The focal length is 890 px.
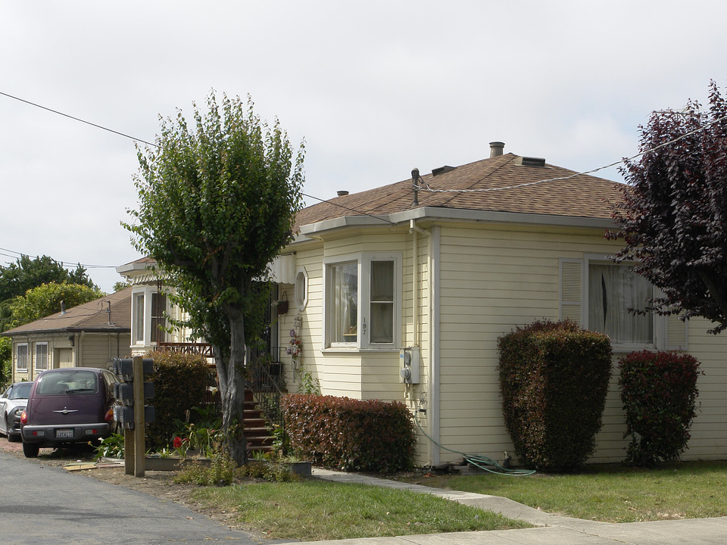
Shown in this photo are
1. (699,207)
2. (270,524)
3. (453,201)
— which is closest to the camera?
(270,524)

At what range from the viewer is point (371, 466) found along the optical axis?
13.8 m

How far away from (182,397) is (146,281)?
786cm

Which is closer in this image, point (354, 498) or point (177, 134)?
point (354, 498)

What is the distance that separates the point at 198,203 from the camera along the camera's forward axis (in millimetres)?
12754

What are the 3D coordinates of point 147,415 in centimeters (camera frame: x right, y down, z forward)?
(-318, 210, 1329)

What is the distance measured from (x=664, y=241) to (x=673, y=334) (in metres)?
3.21

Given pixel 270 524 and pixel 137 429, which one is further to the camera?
pixel 137 429

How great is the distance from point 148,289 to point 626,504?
15.3 m

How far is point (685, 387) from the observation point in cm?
1433

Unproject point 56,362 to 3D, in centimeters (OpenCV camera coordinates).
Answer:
(-1126, 329, 3330)

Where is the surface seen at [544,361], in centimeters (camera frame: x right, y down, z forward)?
(274, 134, 1343)

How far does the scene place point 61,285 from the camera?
45.2 m

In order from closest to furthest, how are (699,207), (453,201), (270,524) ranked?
1. (270,524)
2. (699,207)
3. (453,201)

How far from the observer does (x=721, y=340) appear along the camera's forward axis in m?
16.1

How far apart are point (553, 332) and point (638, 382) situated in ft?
5.96

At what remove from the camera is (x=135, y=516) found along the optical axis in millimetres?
9986

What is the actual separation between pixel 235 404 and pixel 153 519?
11.0ft

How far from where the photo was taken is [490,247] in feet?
48.0

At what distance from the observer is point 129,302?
35.1 m

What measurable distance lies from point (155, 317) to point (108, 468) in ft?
29.6

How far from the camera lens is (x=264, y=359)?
17.2m
